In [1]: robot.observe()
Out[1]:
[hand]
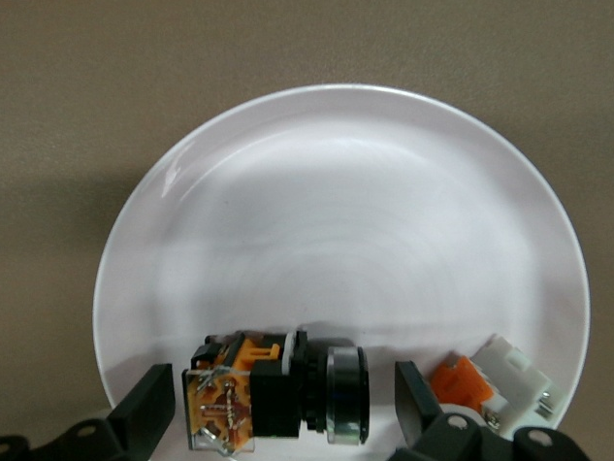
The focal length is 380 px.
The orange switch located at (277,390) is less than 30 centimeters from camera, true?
yep
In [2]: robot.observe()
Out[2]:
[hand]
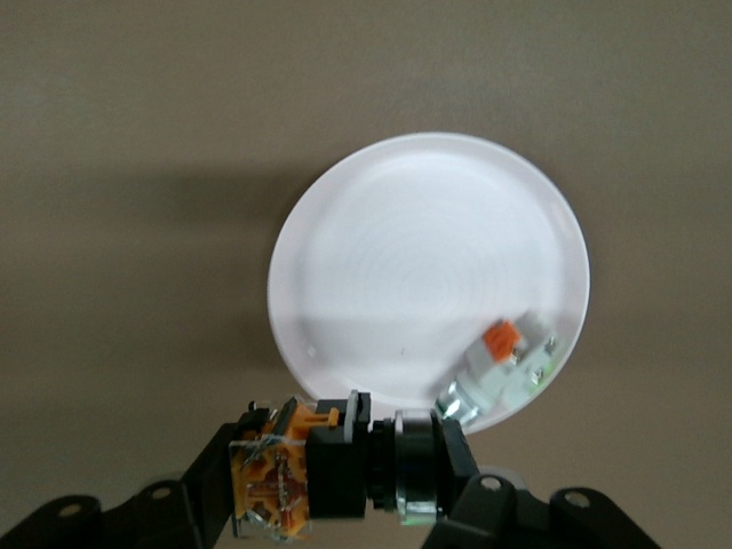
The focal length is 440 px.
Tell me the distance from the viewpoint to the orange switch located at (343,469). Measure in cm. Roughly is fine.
13 centimeters
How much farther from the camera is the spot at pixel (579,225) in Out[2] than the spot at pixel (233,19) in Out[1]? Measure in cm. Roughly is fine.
12 centimeters
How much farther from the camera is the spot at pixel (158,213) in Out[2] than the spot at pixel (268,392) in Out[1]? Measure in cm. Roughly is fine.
13 centimeters
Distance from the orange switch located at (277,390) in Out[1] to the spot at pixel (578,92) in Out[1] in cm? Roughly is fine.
16 centimeters
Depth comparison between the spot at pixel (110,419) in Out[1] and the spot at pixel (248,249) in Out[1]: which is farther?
the spot at pixel (248,249) in Out[1]
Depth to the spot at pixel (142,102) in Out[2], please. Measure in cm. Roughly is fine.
24 centimeters
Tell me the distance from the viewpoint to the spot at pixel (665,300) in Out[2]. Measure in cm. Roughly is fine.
27 centimeters
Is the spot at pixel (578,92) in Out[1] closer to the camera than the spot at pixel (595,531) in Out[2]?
nope
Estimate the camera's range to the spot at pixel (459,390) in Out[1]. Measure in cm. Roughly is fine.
14 centimeters
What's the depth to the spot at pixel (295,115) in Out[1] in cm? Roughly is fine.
13 centimeters
